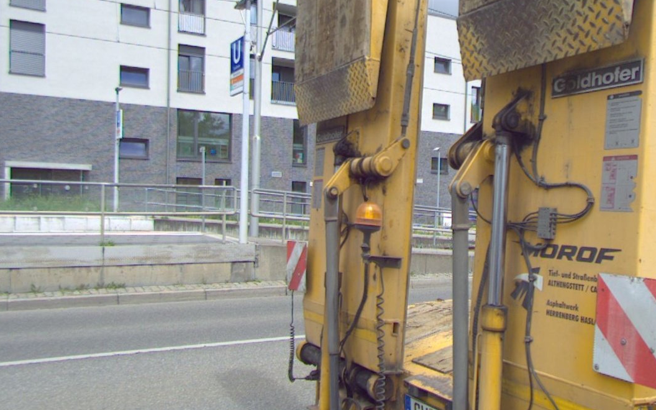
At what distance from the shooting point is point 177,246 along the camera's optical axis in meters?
9.95

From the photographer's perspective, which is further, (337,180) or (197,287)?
(197,287)

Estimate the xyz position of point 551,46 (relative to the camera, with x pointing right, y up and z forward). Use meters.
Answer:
(0.74, 0.50, 1.97)

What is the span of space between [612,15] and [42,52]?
1228 inches

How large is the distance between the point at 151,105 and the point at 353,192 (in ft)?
98.5

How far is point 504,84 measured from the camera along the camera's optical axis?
2.07 meters

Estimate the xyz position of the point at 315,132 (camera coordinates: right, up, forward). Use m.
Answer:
(-0.07, 0.39, 3.44)

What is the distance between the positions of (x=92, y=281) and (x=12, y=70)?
22886mm

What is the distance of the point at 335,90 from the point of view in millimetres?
3042

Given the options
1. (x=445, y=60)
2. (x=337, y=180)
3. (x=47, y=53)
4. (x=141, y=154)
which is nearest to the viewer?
(x=445, y=60)

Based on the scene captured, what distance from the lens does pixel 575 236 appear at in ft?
5.94

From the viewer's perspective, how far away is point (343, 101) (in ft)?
10.4

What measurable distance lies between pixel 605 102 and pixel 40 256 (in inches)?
350

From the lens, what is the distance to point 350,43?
287 centimetres

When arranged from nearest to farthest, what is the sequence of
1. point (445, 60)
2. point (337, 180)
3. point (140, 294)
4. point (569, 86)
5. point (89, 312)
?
point (569, 86), point (445, 60), point (337, 180), point (89, 312), point (140, 294)

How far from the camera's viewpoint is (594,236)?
71.2 inches

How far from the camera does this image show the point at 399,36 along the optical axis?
9.80 ft

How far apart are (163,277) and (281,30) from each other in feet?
23.2

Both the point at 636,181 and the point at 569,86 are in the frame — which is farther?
the point at 569,86

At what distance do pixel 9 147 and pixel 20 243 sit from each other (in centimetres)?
2209

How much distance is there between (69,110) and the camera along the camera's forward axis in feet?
97.2

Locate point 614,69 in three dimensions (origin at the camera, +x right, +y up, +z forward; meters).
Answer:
(0.83, 0.38, 1.72)
